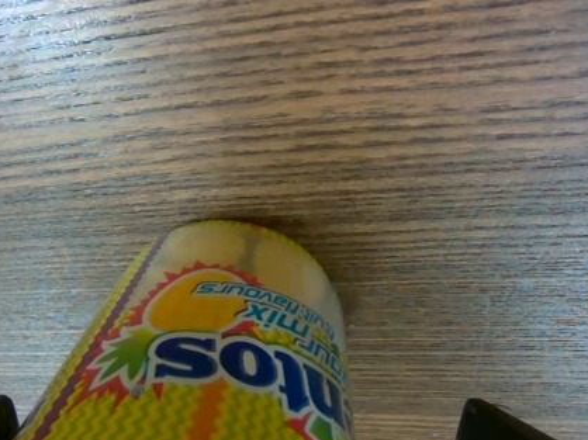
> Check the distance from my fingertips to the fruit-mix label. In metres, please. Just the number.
0.033
